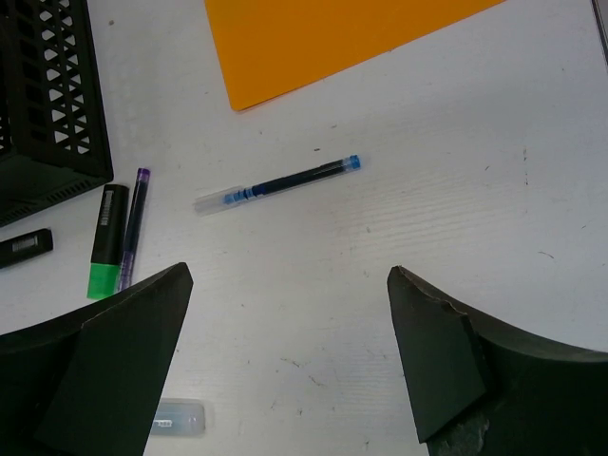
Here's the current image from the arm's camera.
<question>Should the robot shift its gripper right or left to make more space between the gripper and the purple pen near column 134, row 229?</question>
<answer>right</answer>
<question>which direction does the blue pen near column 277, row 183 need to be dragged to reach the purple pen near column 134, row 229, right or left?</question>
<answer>left</answer>
